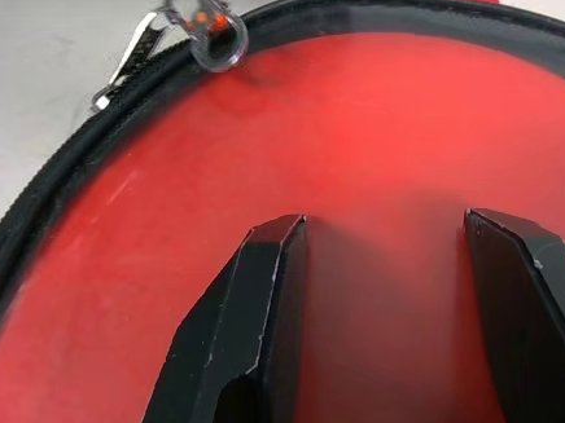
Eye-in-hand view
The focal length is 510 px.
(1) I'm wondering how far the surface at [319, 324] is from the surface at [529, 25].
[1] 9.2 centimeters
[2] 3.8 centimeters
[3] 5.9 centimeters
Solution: 1
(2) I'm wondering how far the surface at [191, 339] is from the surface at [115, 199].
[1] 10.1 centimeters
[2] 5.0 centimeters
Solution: 2
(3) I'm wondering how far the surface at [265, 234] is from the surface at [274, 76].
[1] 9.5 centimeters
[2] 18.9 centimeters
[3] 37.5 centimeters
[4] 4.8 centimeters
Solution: 4
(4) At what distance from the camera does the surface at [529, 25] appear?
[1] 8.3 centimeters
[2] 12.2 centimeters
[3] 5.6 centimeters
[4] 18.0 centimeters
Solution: 2
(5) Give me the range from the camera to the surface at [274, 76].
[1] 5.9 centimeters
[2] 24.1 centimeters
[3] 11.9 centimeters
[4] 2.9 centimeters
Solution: 3
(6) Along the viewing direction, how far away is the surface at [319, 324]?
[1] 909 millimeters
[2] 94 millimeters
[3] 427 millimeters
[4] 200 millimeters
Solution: 2
